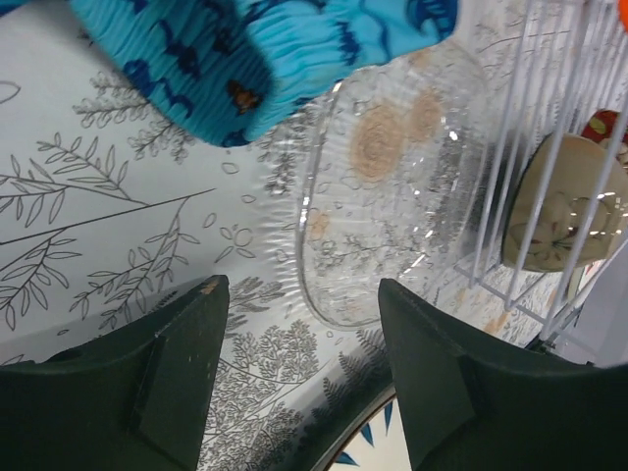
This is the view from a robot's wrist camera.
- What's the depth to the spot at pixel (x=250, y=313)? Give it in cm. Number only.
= 17.2
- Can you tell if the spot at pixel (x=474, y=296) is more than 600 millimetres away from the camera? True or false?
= False
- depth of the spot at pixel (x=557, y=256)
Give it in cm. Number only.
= 26.7
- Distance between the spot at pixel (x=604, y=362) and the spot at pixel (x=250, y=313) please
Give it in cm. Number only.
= 97.3
